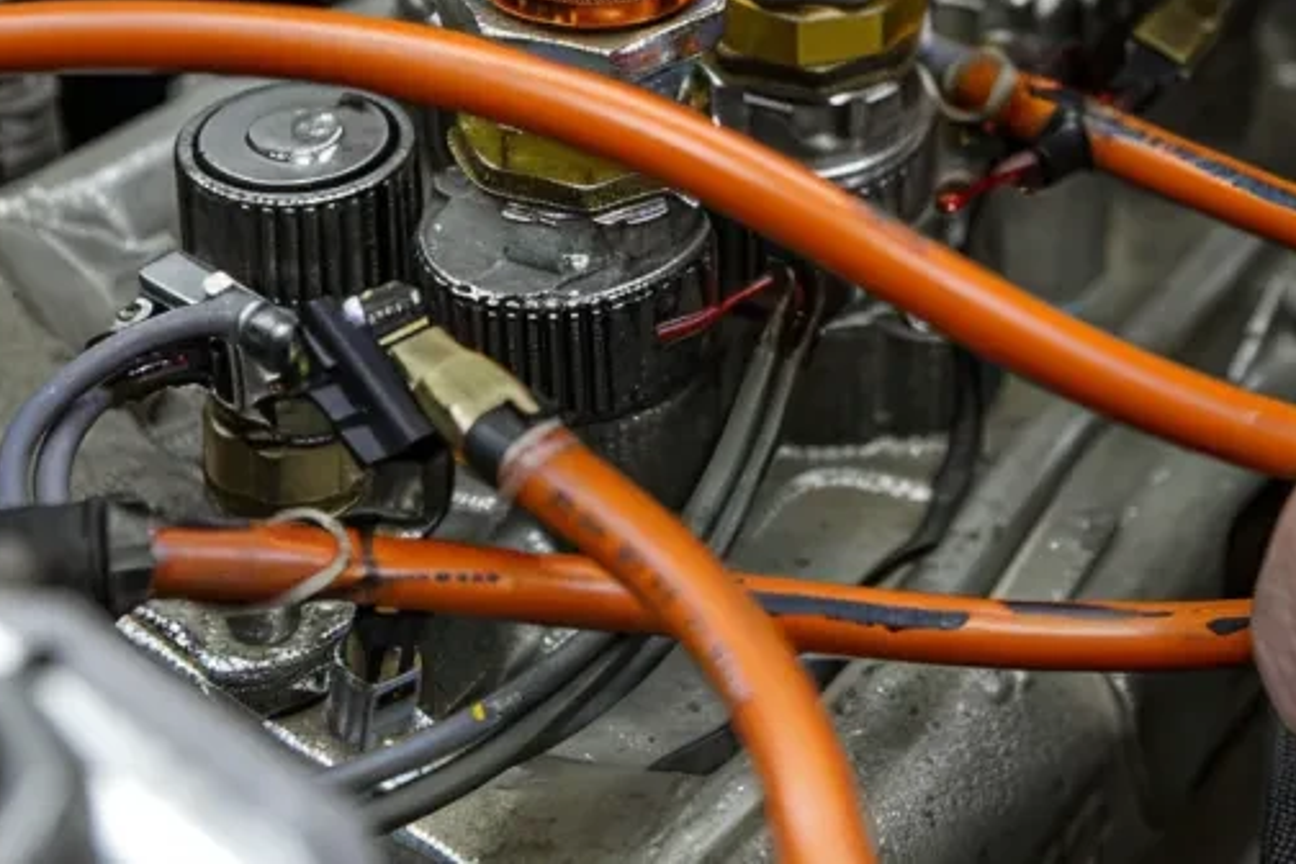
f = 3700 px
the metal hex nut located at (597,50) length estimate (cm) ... 3.2
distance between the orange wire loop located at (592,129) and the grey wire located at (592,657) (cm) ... 6.0
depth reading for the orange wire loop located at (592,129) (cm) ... 39.6
